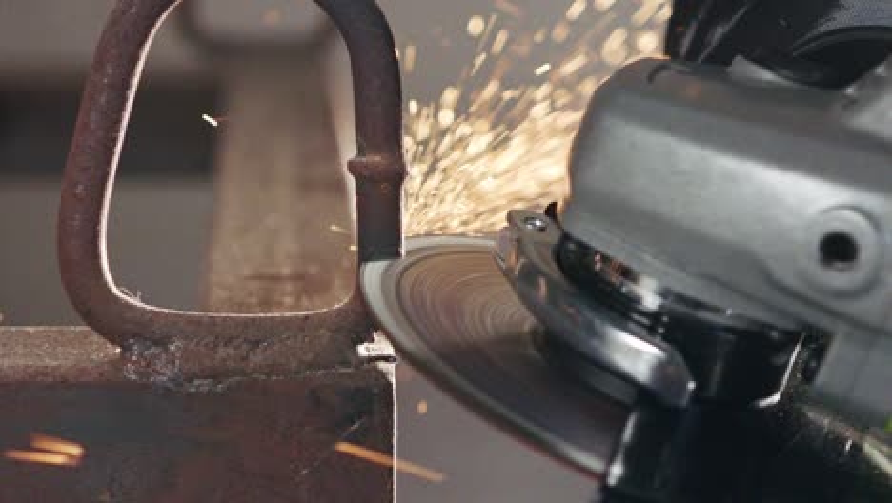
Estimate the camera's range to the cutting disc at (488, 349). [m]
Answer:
0.615
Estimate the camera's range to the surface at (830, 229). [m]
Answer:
0.545
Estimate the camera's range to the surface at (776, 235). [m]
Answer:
0.553
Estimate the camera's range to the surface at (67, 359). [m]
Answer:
0.750
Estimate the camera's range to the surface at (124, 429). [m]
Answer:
0.738
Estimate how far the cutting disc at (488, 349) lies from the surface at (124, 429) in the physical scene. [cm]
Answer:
19.6
